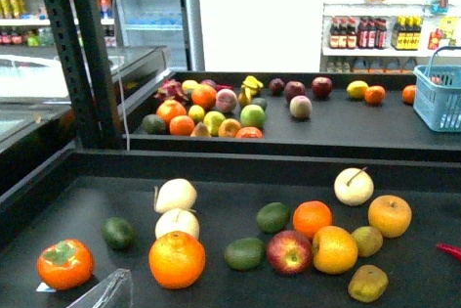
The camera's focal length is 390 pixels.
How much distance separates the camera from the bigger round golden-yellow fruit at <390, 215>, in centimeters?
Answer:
Somewhere near 77.7 centimeters.
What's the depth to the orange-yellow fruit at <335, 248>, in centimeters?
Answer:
It's 69.0 centimeters away.
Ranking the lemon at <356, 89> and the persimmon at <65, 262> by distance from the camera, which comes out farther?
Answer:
The lemon sits farther back.
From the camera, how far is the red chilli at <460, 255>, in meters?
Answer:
Depth: 0.730 meters.
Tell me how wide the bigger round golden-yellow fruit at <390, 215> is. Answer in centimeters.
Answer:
About 8.5 centimeters across.
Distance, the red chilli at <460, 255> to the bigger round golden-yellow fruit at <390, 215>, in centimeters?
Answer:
Close to 14.7 centimeters.
